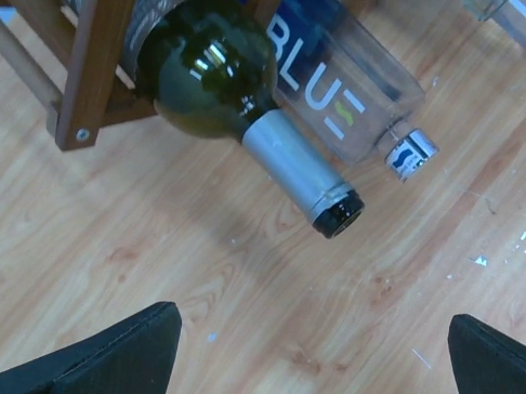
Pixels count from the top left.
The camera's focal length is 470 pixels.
To set a cup down right next to the wine rack at [97, 103], which side of the image should it go on, left or right?
Answer: left
To slide the wine rack at [97, 103] toward the centre of the photo, which side of it should you push on, left or right?
Answer: left
